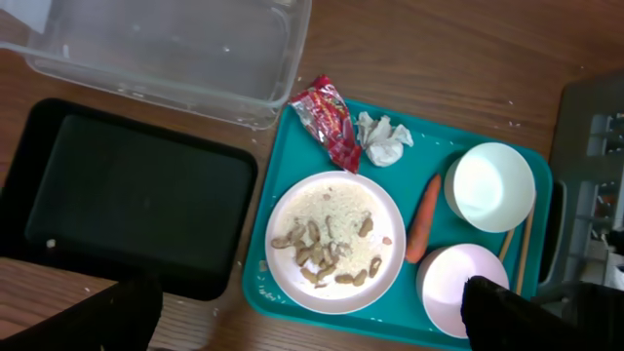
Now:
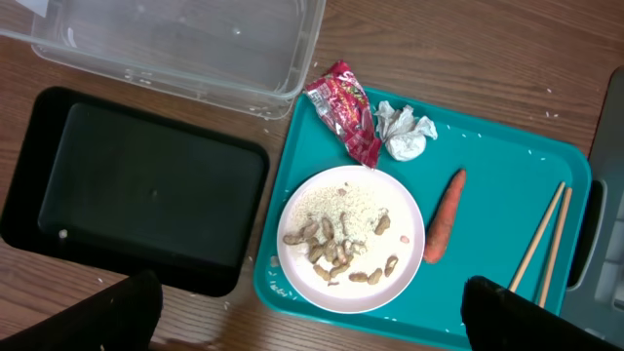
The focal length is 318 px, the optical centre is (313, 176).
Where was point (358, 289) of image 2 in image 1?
[344, 290]
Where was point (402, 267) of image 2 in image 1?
[385, 268]
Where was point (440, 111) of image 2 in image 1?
[414, 121]
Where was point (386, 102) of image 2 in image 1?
[365, 113]
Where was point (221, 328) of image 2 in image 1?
[210, 335]
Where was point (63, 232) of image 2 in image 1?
[51, 242]
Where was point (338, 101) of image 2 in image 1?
[321, 112]
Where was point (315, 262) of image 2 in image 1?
[302, 265]
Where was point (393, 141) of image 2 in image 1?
[373, 148]
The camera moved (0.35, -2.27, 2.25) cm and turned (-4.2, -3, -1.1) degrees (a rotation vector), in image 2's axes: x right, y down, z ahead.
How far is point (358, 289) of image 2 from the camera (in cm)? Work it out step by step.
In image 1: (344, 290)
Lens distortion: small
Without the rotation = (344, 290) rotated by (4.2, 3, 1.1) degrees = (358, 266)
Disparity in y = 266 − 289 = -23 px
Pixels from centre = 266 − 176 = 90 px
Depth = (focal length × move down − pixels from centre × move ahead) ÷ disparity = (318 × (-2.27) − 90 × 2.25) ÷ (-23) = (-721.86 − 202.5) ÷ (-23) = -924.36 ÷ (-23) = 40.2 cm
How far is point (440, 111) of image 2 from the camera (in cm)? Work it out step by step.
In image 1: (414, 121)
Lens distortion: small
Without the rotation = (414, 121) rotated by (4.2, 3, 1.1) degrees = (436, 98)
Disparity in y = 98 − 111 = -13 px
Pixels from centre = 98 − 176 = -78 px
Depth = (focal length × move down − pixels from centre × move ahead) ÷ disparity = (318 × (-2.27) − (-78) × 2.25) ÷ (-13) = (-721.86 − (-175.5)) ÷ (-13) = -546.36 ÷ (-13) = 42.0 cm
